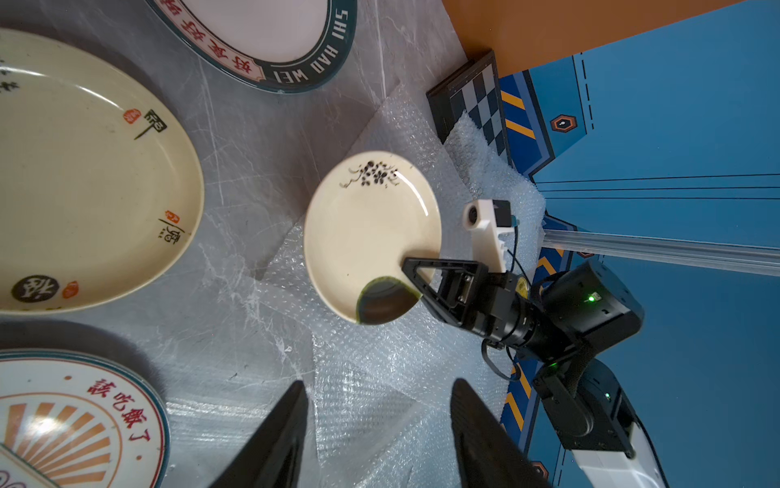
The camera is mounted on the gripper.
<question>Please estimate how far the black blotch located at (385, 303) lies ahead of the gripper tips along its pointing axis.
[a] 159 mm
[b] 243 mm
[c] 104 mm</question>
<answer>a</answer>
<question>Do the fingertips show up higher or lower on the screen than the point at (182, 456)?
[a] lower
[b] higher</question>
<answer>b</answer>
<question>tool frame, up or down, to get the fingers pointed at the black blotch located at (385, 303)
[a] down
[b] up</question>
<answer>a</answer>
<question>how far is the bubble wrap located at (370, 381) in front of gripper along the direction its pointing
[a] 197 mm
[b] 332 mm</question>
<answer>a</answer>
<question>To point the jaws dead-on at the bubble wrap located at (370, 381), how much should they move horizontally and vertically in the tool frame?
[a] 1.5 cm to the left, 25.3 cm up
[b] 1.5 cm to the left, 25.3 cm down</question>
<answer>b</answer>
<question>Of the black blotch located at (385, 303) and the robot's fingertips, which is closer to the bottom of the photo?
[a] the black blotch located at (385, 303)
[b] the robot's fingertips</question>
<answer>b</answer>
